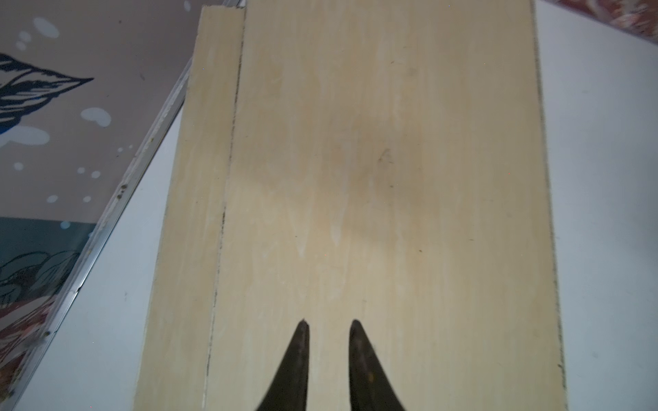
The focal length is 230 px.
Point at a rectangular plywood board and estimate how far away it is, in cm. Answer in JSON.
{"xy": [174, 357], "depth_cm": 21.0}
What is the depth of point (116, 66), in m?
0.242
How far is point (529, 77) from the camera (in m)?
0.227
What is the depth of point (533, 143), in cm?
21.8
